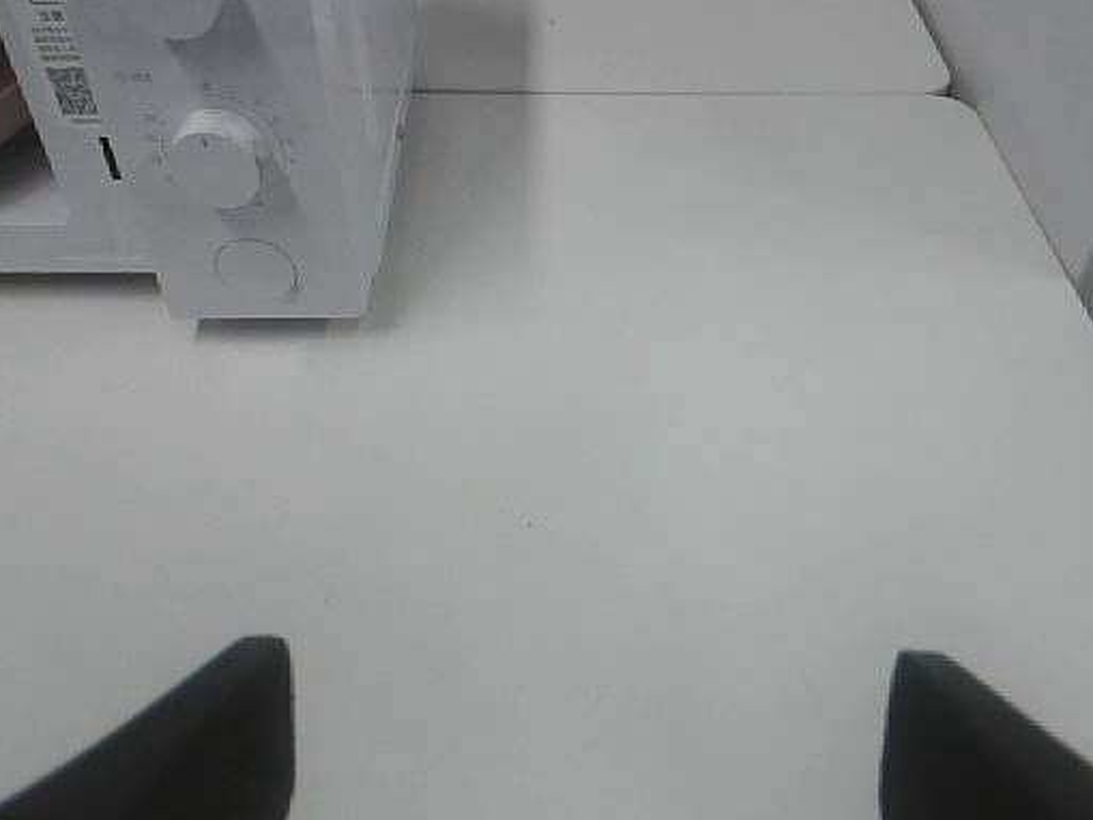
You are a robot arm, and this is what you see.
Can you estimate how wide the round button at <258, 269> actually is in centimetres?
About 3.4cm.
